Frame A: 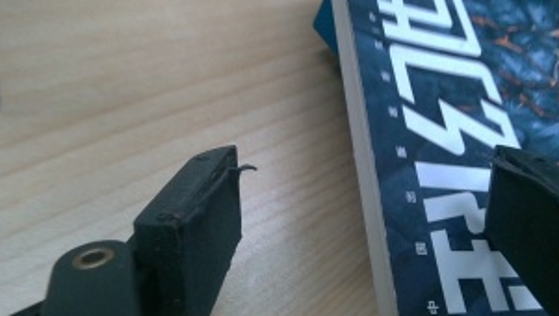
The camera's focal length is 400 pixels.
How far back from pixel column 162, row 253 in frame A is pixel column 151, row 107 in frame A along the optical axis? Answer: 95 mm.
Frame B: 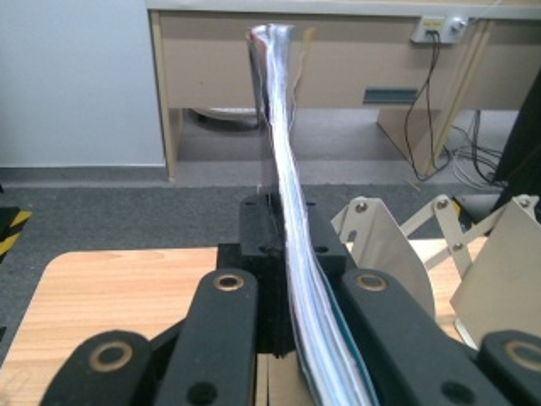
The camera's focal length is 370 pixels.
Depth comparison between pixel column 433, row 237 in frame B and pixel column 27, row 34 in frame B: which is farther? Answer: Pixel column 433, row 237 in frame B is further.
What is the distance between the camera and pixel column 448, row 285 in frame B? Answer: Estimated at 430 mm.
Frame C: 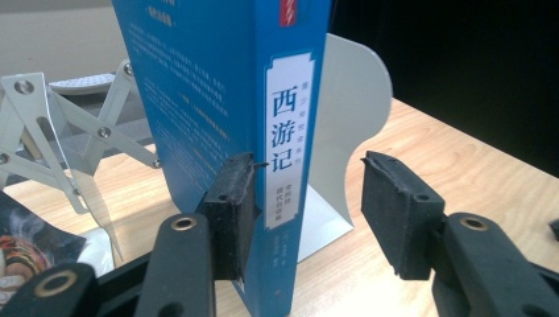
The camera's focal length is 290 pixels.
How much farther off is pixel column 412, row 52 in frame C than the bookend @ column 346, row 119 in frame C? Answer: It's 967 mm deeper.
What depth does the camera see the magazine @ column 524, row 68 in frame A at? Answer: Estimated at 142 mm.
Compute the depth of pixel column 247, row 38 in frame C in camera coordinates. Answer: 86 mm.
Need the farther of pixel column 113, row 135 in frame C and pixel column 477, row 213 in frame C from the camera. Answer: Pixel column 477, row 213 in frame C is deeper.
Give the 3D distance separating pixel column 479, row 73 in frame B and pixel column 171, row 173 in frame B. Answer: ~1308 mm
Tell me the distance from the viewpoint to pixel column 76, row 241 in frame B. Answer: I'd say 1260 mm.
